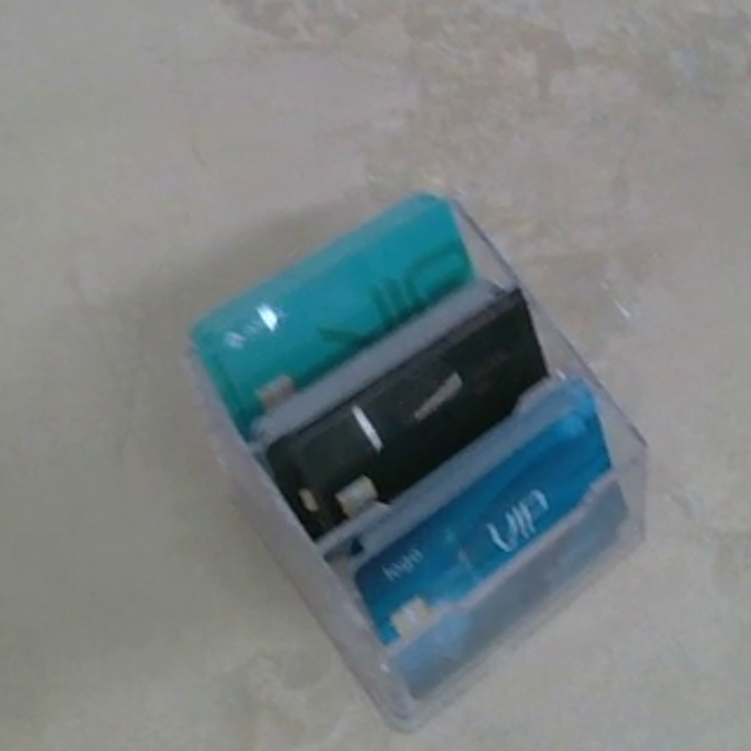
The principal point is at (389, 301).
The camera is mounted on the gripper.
Q: camera frame is x right, y down, z forward. where is the black VIP credit card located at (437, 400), in inches?
A: (0.6, 1.2, 10.8)
